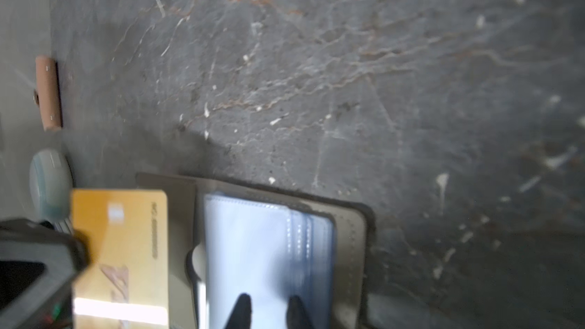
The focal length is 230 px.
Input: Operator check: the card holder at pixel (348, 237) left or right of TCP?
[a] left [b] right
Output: b
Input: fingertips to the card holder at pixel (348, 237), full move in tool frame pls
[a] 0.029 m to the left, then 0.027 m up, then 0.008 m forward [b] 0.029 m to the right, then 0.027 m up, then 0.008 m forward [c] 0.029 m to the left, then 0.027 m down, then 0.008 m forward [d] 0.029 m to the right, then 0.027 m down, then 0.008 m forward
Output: b
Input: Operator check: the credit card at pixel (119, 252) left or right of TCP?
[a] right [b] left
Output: b
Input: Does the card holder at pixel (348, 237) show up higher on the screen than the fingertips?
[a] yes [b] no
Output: a
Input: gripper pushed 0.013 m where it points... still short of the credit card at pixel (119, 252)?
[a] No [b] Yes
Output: b
